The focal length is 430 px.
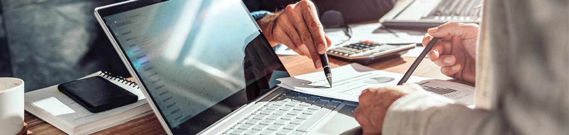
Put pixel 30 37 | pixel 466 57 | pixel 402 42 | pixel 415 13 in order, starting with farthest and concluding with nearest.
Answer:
pixel 30 37, pixel 415 13, pixel 402 42, pixel 466 57

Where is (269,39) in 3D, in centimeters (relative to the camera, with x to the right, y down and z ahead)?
(-4, -7, 105)

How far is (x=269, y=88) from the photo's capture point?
2.29ft

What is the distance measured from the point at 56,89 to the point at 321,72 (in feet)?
1.55

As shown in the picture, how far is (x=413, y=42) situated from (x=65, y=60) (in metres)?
1.53

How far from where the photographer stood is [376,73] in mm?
837

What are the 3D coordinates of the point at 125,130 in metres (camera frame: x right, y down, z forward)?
(-0.22, 0.09, 0.60)

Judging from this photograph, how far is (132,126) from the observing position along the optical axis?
0.61 meters

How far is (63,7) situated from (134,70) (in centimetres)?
152

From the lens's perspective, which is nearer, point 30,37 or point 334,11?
point 334,11

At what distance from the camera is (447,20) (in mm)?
1242

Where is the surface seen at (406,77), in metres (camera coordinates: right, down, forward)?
(0.21, 0.02, 0.75)

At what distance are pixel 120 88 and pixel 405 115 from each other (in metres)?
0.48

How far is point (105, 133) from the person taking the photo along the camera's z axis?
1.94 feet

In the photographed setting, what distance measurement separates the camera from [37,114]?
652mm

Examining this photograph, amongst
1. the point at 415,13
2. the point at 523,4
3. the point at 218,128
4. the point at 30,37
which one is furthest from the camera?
the point at 30,37

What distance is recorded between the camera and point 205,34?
656mm

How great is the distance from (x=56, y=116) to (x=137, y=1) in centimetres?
20

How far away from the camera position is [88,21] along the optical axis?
6.27 feet

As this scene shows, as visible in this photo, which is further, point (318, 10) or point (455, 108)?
point (318, 10)

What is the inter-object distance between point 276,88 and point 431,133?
0.34 meters

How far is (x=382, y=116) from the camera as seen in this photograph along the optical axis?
0.51 meters

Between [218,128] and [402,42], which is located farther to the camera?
[402,42]
